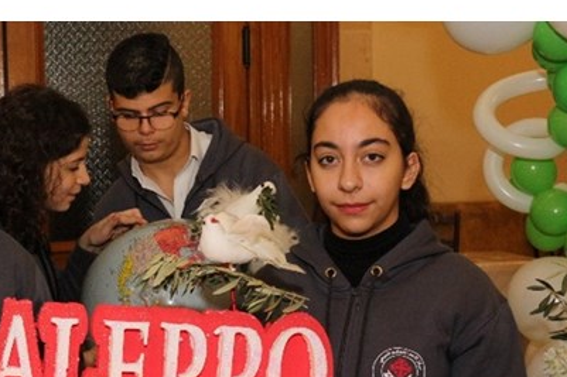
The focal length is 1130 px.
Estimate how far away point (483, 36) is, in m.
2.992
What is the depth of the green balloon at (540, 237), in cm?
328.5
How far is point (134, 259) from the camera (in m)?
2.480
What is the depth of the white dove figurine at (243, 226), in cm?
210.0
